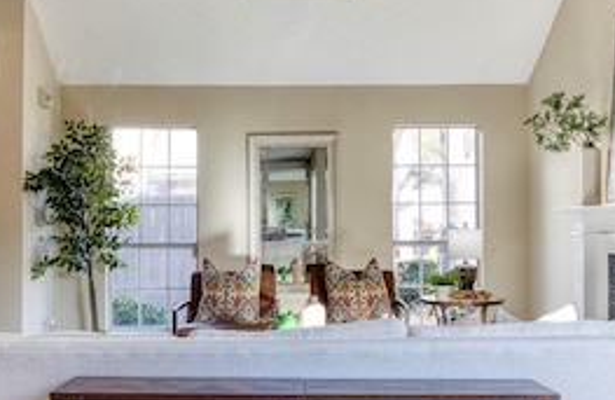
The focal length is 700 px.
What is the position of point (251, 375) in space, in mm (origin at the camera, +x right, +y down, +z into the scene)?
(-161, 489, 1929)

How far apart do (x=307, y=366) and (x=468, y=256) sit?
3881mm

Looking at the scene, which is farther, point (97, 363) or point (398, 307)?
point (398, 307)

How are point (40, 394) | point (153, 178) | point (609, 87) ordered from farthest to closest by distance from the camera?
point (153, 178)
point (609, 87)
point (40, 394)

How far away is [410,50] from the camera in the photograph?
6.03m

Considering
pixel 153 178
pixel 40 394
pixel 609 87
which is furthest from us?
pixel 153 178

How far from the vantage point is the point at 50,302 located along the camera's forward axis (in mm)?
5776

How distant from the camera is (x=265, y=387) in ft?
5.85

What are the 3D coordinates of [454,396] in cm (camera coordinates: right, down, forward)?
(35, 48, 171)

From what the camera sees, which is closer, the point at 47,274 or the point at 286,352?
the point at 286,352

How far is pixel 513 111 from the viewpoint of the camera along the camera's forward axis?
6430 mm

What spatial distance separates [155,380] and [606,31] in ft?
14.1

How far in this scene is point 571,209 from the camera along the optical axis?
16.4 ft

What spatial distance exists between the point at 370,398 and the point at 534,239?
16.2 feet

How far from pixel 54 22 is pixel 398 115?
3050 millimetres

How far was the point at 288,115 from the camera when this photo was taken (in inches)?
248

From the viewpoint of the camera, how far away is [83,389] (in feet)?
5.62

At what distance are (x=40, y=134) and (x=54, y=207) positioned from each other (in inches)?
25.6

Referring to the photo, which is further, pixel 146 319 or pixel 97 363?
pixel 146 319

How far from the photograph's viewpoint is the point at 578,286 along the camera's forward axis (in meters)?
5.10

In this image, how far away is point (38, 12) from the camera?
5486 mm

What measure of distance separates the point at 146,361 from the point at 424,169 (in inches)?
191

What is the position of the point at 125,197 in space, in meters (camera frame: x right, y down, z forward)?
(-1.67, -0.02, 6.26)
